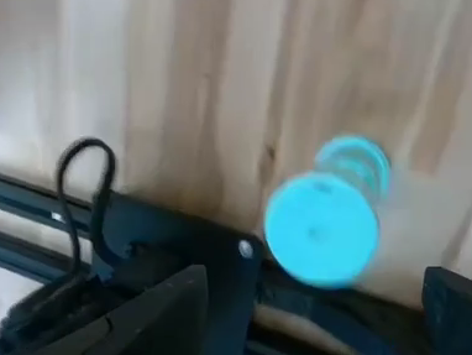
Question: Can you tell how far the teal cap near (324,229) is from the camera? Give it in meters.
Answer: roughly 0.150 meters

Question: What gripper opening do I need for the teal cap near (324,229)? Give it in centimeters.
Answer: roughly 4.3 centimeters

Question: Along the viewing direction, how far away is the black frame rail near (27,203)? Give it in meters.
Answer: roughly 0.306 meters

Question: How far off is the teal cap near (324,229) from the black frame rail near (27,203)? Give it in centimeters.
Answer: roughly 26.1 centimeters

